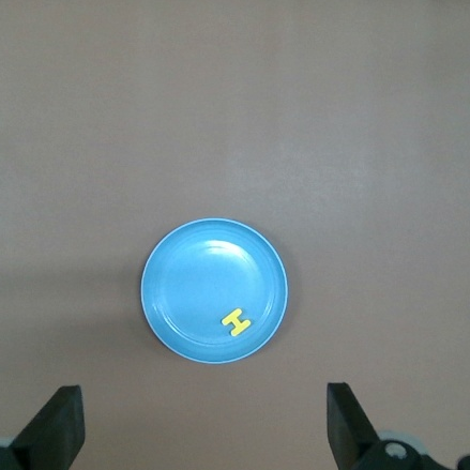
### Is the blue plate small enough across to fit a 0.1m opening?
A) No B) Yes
A

